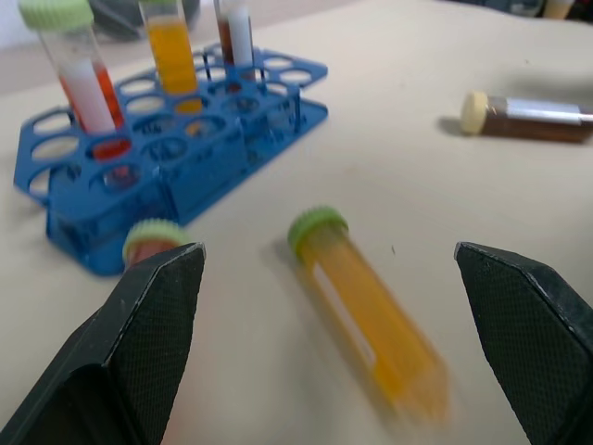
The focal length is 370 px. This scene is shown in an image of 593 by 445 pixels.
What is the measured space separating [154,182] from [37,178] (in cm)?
8.3

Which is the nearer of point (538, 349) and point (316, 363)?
point (538, 349)

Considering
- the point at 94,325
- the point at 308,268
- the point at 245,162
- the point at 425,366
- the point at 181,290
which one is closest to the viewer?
the point at 94,325

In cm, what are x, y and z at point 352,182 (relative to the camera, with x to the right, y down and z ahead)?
(4.0, -3.1, 26.4)

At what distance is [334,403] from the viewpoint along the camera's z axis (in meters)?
0.15

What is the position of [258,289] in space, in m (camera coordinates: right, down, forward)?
(-0.020, 0.034, 0.194)

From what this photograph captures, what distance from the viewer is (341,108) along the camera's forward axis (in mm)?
349

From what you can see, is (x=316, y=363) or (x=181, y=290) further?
(x=316, y=363)

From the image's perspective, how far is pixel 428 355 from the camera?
0.483ft

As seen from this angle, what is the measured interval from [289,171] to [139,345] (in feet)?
0.73

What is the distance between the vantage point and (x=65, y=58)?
0.20m

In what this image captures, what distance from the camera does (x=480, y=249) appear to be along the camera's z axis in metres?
0.09

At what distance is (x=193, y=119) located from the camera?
24.7cm

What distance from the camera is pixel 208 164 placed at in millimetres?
232

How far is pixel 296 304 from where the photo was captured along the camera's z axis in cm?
18.6

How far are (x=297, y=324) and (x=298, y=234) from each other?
4.5cm

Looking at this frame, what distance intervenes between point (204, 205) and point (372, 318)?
0.14m

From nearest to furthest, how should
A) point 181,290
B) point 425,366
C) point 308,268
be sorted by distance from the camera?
point 181,290 → point 425,366 → point 308,268

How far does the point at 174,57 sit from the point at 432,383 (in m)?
0.26

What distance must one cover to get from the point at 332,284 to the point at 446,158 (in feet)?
0.55

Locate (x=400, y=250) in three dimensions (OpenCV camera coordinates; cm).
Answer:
(6.0, 1.5, 21.1)

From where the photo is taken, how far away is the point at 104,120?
232 mm

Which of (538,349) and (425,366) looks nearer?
(538,349)
